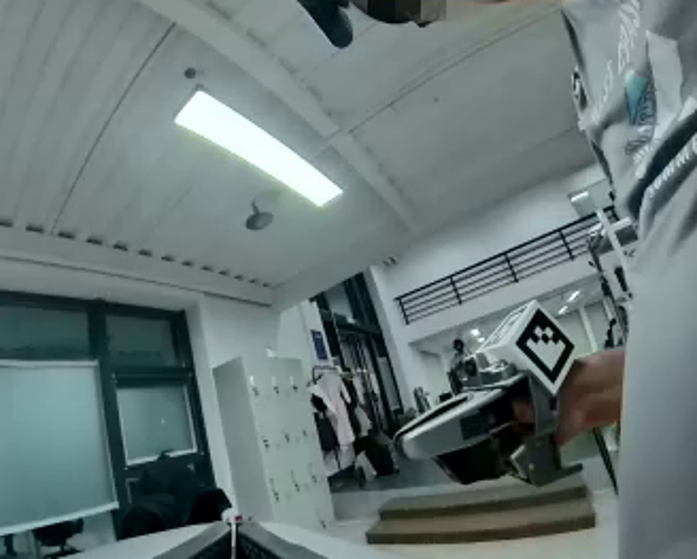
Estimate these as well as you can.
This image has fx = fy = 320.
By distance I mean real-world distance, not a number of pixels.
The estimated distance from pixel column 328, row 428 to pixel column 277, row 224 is 230 cm.
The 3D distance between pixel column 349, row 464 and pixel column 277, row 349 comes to 175 cm.
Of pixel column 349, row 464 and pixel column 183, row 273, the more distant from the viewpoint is pixel column 349, row 464.
